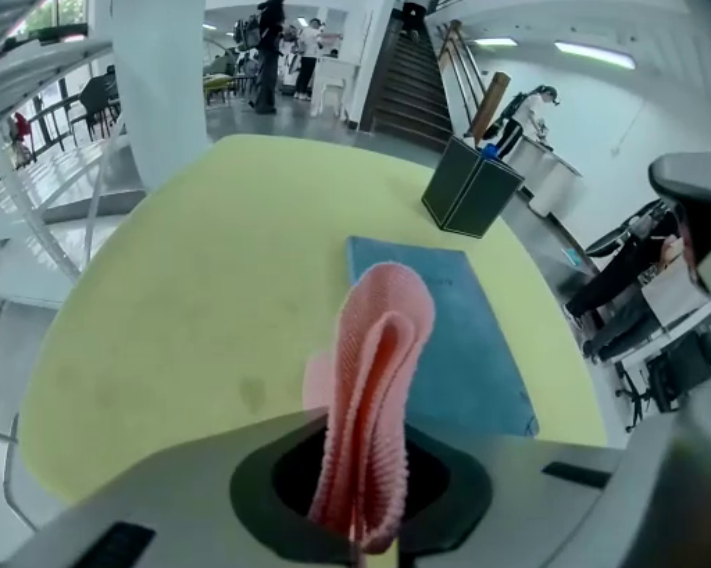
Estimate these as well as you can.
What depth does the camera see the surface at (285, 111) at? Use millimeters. Maybe 2294 millimeters.
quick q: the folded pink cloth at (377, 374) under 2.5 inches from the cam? No
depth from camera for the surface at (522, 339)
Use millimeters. About 198 millimeters.
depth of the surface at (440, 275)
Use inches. Maybe 8.2 inches.
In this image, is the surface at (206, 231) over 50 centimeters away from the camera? No
